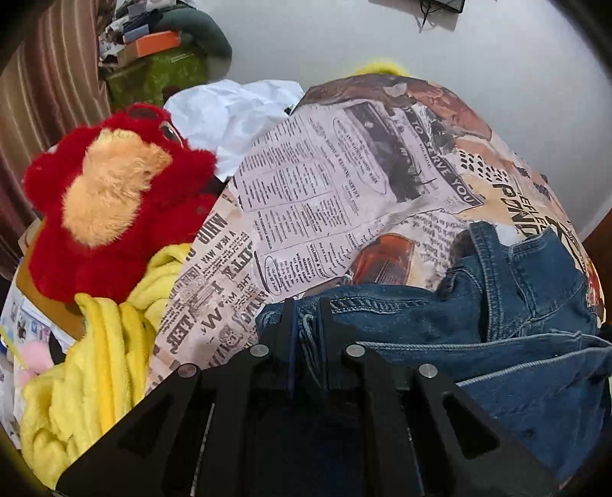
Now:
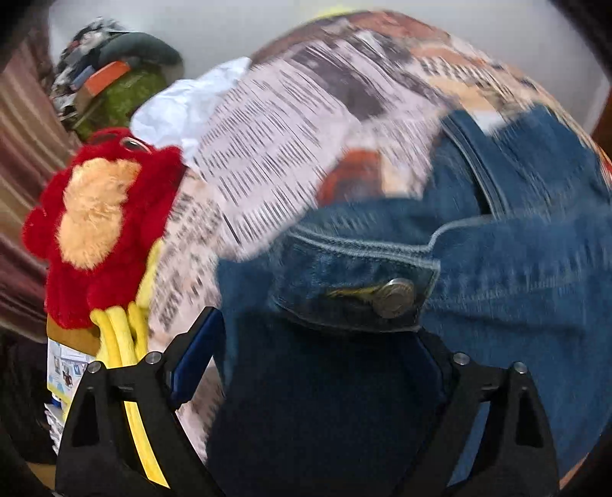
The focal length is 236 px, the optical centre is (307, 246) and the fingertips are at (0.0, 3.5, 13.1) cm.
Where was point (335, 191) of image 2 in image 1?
[365, 268]
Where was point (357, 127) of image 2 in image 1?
[394, 206]
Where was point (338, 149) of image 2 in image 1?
[373, 223]
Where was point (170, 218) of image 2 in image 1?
[198, 237]
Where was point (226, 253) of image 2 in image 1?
[252, 295]
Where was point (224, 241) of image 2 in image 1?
[251, 281]
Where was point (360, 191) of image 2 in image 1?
[388, 276]
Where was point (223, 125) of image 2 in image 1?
[270, 155]
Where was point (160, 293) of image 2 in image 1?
[173, 310]
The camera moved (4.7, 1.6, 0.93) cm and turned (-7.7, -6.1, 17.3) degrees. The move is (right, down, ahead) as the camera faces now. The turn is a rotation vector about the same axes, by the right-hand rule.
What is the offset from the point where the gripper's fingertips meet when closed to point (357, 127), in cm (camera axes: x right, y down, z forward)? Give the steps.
In image 1: (394, 206)
Lens distortion: large, but it mostly cancels out here
Corrected for the turn = (394, 206) rotated by (7.7, 6.1, -17.3) degrees = (405, 140)
Shift in x = 405 - 357 = 48 px
Pixels from centre = 405 - 307 = 98 px
Depth = (focal length × move right - pixels from centre × move ahead) / shift = (236 × 4.7 - 98 × 0.93) / 48 = (1109.2 - 91.14) / 48 = 1018.06 / 48 = 21.2 cm
Right of the camera ≈ 5.0 cm
Down from the camera ≈ -12.0 cm
Offset = (right, down, depth) - fingertips = (5.0, -12.0, 21.2) - (0.0, 3.5, 13.1) = (5.0, -15.5, 8.1) cm
Is that point where the fingertips would close? no
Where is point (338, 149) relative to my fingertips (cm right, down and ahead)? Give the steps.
In image 1: (373, 223)
Lens distortion: small
Corrected for the turn = (373, 223) rotated by (7.7, 6.1, -17.3) degrees = (387, 165)
Shift in x = 387 - 338 = 49 px
Pixels from centre = 387 - 307 = 80 px
Depth = (focal length × move right - pixels from centre × move ahead) / shift = (236 × 4.7 - 80 × 0.93) / 49 = (1109.2 - 74.4) / 49 = 1034.8 / 49 = 21.1 cm
Right of the camera ≈ 3.0 cm
Down from the camera ≈ -9.3 cm
Offset = (right, down, depth) - fingertips = (3.0, -9.3, 21.1) - (0.0, 3.5, 13.1) = (3.0, -12.8, 8.0) cm
Is that point where the fingertips would close? no
